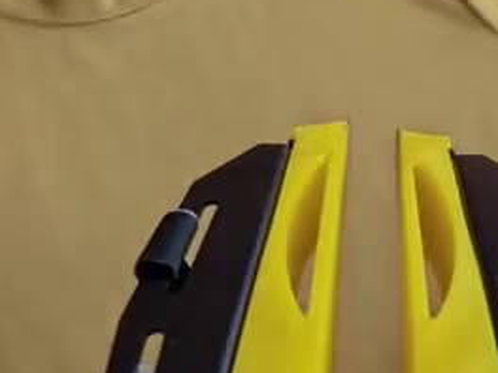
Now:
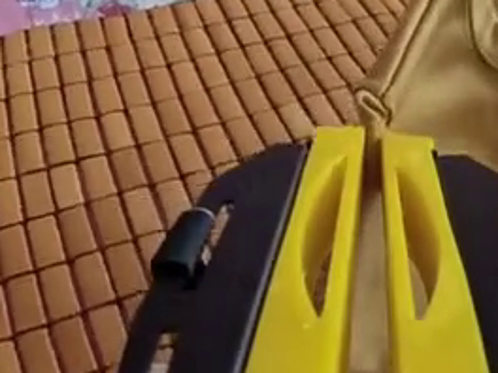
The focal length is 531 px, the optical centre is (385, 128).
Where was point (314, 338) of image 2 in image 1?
moved
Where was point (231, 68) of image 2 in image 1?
out of view
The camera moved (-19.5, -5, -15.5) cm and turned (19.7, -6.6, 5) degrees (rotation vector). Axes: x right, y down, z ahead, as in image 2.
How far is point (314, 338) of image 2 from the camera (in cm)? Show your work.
Match in image 1: it moved, so can't triangulate
Estimated depth ≈ 7.4 cm
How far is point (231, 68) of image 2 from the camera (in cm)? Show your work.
Match in image 1: out of view, so can't triangulate
Estimated depth ≈ 47.0 cm
